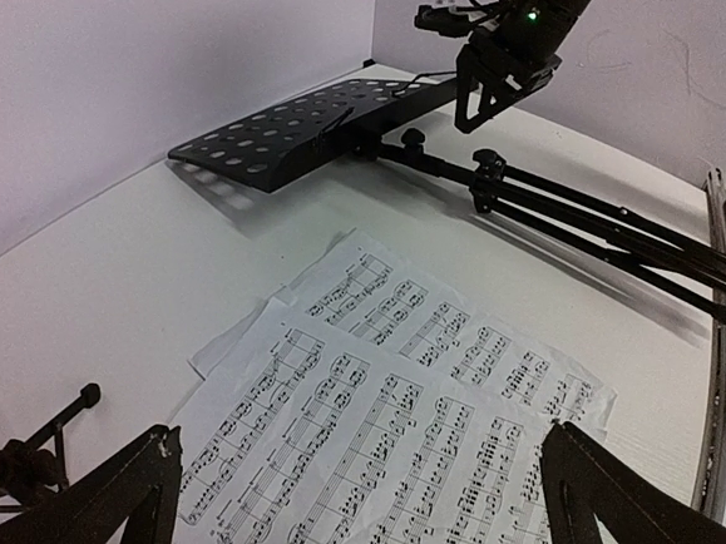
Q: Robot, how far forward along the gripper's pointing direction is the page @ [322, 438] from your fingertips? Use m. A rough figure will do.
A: 0.13 m ahead.
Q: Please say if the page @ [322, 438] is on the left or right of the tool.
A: Left, judging by the image.
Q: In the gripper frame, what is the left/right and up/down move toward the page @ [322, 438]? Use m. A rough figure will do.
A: Shift 0.03 m left and 0.16 m down.
